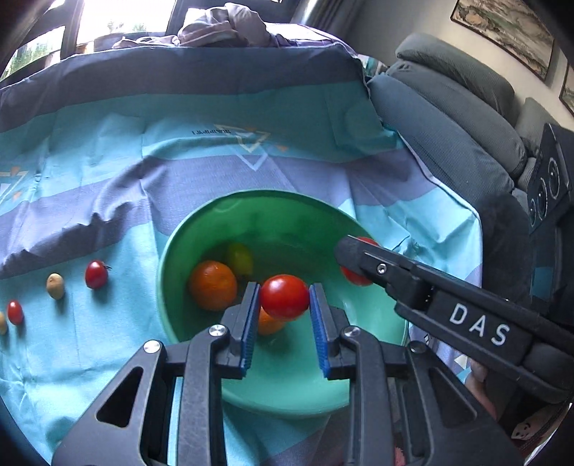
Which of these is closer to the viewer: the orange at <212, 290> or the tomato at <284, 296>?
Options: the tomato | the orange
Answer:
the tomato
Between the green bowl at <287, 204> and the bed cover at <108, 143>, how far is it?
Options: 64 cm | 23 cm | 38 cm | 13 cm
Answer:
38 cm
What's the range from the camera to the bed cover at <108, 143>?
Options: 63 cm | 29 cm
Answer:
29 cm
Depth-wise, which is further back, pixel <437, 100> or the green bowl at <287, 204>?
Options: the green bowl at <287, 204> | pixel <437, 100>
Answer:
pixel <437, 100>
